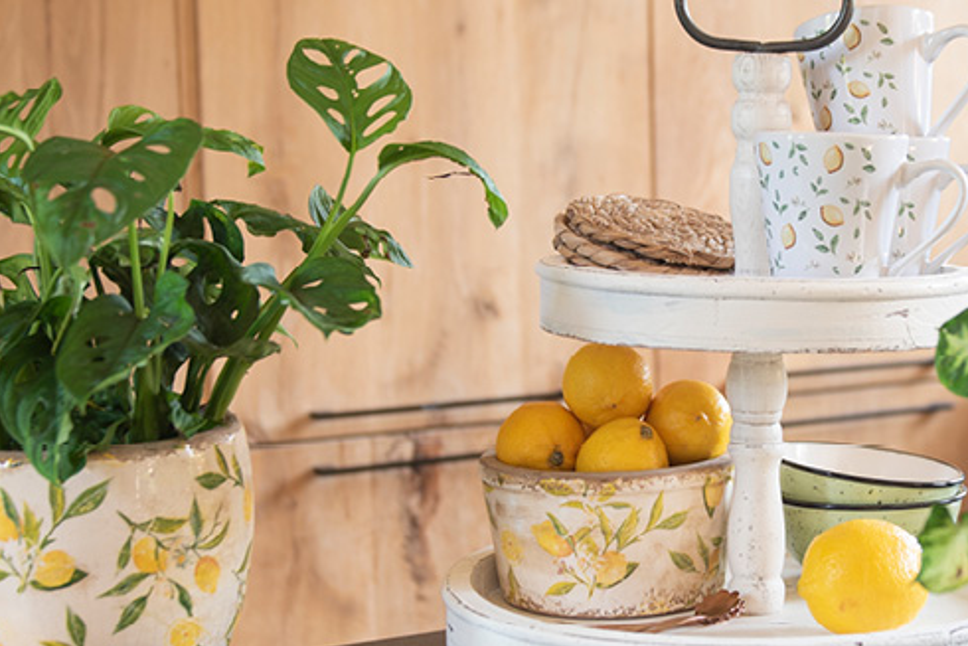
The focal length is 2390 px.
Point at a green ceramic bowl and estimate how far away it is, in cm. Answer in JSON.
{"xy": [834, 514], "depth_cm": 161.9}
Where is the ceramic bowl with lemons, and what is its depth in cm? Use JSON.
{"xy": [611, 492], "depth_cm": 151.1}
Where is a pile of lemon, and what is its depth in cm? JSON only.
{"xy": [617, 419], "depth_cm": 155.0}
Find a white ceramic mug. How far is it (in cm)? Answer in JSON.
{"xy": [842, 202], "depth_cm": 149.0}
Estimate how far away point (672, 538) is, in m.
1.531
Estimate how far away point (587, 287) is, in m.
1.515
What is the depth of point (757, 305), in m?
1.455
